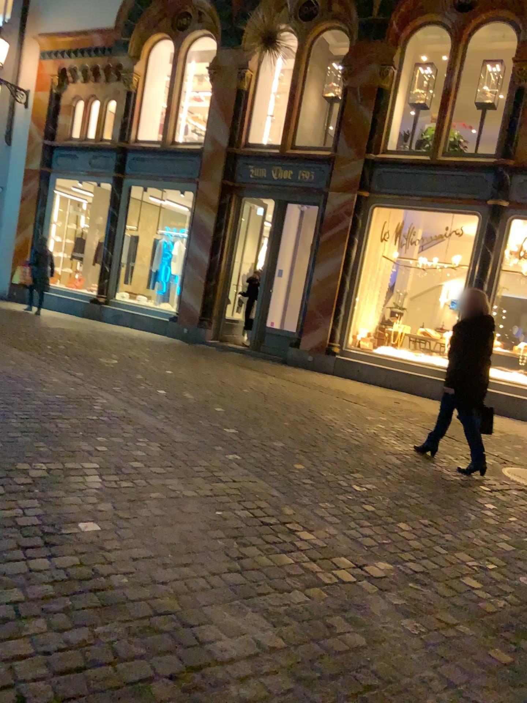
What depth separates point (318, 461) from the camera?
464 centimetres

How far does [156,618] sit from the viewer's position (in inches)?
85.0

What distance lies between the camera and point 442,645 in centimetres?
236

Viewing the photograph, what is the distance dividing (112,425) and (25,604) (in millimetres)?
2493

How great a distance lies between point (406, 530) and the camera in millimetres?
3545

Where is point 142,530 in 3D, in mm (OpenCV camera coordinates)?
(-590, 916, 2869)

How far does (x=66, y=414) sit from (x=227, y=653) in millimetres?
2906

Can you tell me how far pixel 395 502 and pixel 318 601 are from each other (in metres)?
1.63

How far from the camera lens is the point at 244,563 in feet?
8.95

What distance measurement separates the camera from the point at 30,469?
11.0ft

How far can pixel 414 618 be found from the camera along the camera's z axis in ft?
8.32

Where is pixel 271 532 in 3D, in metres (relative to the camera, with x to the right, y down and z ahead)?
(0.05, 1.02, 3.15)

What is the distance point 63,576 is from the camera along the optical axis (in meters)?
2.31

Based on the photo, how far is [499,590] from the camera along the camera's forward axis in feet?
9.72

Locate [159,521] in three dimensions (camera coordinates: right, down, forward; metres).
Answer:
(-0.53, 0.92, 3.01)
